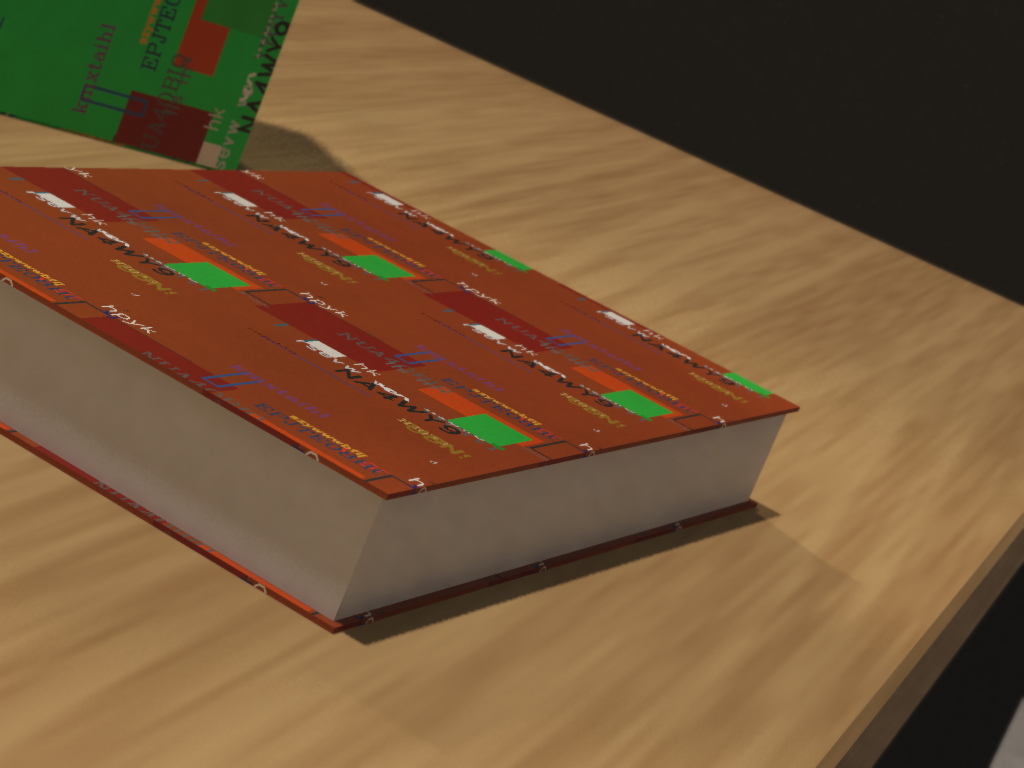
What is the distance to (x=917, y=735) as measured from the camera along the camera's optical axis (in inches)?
37.85

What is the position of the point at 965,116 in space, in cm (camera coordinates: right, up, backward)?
(16.2, 9.6, -92.7)

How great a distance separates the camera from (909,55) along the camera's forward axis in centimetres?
93.1

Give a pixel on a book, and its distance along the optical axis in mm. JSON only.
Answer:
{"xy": [347, 387], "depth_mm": 421}

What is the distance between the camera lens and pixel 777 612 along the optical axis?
0.478 metres

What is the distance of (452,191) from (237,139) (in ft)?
0.343

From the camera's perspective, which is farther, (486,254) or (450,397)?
(486,254)

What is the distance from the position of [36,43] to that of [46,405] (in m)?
0.216

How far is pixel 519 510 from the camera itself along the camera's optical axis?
0.430m

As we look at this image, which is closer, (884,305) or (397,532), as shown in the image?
(397,532)

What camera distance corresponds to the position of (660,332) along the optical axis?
66.1 centimetres

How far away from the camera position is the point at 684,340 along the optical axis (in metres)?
0.663

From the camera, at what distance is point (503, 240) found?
692 mm

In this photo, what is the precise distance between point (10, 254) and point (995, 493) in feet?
0.983

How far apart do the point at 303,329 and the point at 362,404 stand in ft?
0.108

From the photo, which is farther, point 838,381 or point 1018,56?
point 1018,56

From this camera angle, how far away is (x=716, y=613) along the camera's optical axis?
46.3cm

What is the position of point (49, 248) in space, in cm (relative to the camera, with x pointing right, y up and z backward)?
(-7.7, 2.3, -43.0)
